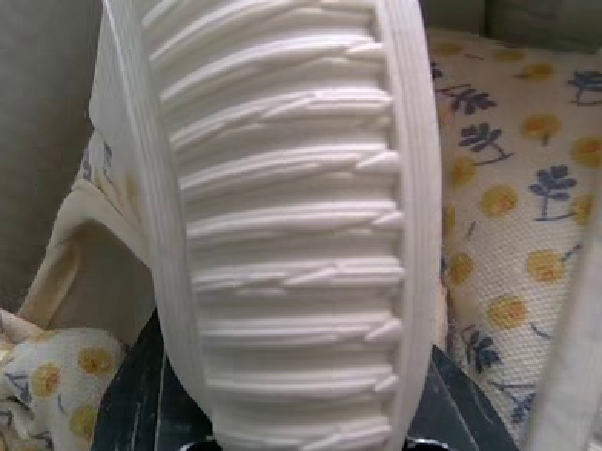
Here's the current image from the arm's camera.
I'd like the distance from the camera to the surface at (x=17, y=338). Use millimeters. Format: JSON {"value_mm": 102}
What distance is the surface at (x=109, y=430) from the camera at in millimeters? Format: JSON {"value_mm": 62}
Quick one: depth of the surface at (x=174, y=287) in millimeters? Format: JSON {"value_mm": 60}
